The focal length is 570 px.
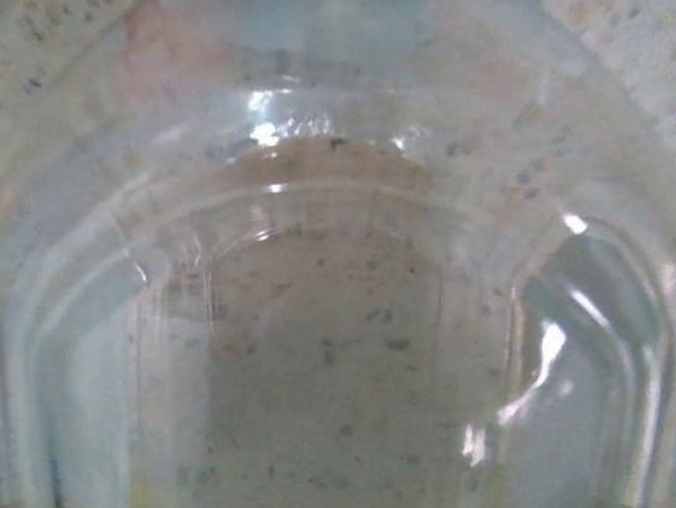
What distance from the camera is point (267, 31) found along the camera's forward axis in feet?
0.33

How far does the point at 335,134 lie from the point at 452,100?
0.81 inches

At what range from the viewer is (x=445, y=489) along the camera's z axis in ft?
0.34

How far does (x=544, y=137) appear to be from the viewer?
10.1 cm

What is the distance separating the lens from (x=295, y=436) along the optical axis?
0.10 meters

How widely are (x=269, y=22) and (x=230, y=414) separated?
6.9 centimetres

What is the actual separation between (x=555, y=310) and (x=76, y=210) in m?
0.09

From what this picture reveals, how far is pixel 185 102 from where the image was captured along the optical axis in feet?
0.32

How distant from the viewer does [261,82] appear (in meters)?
0.10

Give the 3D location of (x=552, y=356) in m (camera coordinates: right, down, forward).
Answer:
(0.038, 0.018, 0.104)

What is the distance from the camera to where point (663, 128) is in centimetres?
10.1

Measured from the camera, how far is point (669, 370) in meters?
0.10

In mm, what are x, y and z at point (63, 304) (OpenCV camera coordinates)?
(-50, 9, 101)

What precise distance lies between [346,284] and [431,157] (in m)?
0.03
